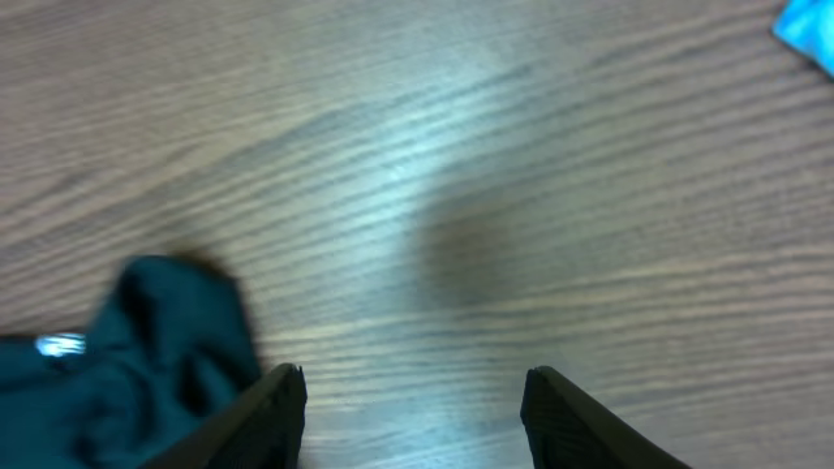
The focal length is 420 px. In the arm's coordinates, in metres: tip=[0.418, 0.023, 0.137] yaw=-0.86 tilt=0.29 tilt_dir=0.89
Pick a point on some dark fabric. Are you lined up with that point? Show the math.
Dark fabric: at (99, 405)
Where the gripper would land: (427, 258)
Offset right in the image ≈ -0.204 m
Offset up in the image ≈ -0.099 m
Image right, in the arm's axes = (cos(yaw), sin(yaw)) = (cos(-0.86), sin(-0.86)) = (0.652, -0.758)
Image up, in the arm's axes = (-sin(yaw), cos(yaw)) = (0.758, 0.652)
Move = offset right × image right + offset up × image up = -0.204 × (0.652, -0.758) + (-0.099) × (0.758, 0.652) = (-0.208, 0.090) m
Goal = tip + move = (0.418, 0.023) + (-0.208, 0.090) = (0.210, 0.113) m
Distance to move = √((-0.208)² + 0.090²) = 0.227 m
Lined up (within 0.02 m)? 0.227 ≥ 0.02, so no
